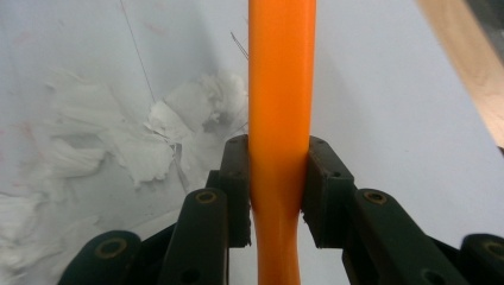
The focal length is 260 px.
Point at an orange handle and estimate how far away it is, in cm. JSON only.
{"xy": [282, 19], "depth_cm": 8.0}
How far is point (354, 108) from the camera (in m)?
0.242
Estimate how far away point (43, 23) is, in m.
0.213
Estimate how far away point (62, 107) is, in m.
0.199
